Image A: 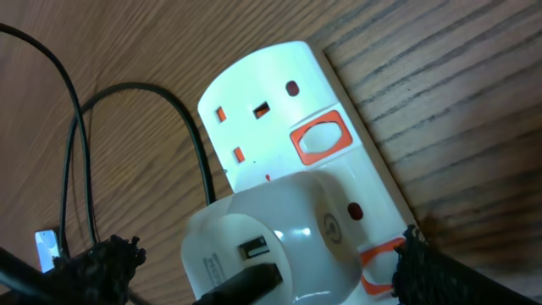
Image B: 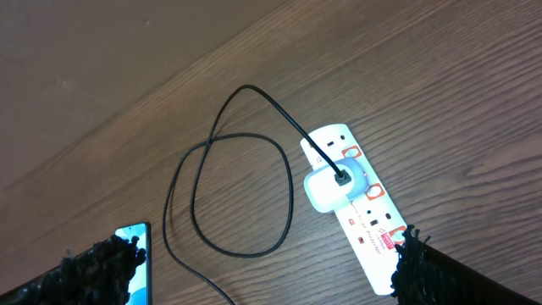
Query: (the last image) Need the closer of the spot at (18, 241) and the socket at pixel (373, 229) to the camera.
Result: the socket at pixel (373, 229)
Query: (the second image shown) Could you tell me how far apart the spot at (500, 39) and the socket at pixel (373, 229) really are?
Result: 28.4 centimeters
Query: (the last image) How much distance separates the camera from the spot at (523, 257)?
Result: 27.5 centimeters
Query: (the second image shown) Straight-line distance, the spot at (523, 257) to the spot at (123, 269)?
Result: 36.5 centimeters
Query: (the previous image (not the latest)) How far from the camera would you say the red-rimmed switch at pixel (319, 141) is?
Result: 11.2 centimeters
